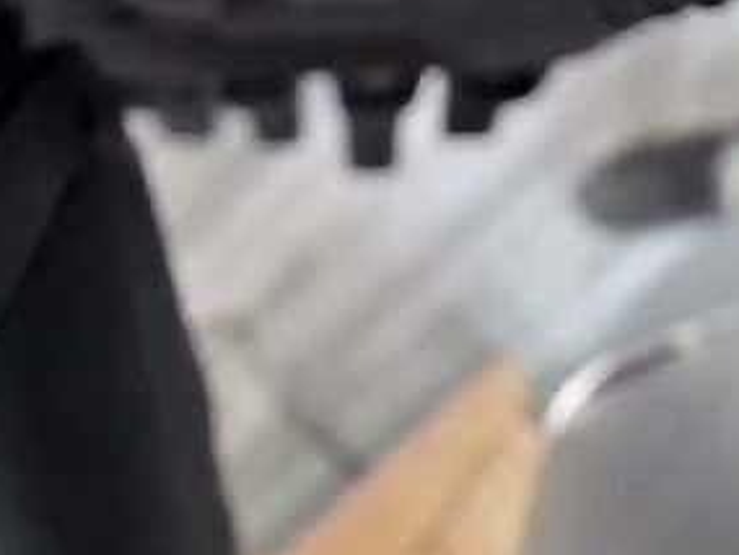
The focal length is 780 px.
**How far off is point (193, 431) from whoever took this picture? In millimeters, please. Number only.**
78

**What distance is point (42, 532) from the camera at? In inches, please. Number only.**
2.3

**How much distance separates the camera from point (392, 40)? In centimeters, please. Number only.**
7.4

